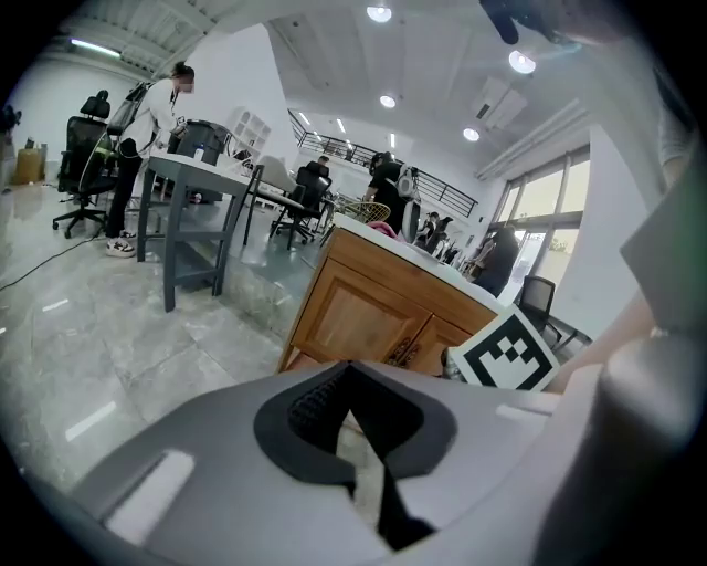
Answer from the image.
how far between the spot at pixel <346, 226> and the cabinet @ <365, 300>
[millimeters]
Roughly 171 mm in a straight line.
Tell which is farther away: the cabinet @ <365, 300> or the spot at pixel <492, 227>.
I think the spot at pixel <492, 227>.
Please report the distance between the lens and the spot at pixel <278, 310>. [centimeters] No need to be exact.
That's 91 cm.
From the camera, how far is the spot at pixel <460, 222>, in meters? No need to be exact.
Close to 5.04 m.
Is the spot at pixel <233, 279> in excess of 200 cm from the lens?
no
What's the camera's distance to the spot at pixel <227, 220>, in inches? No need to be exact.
It's 31 in away.
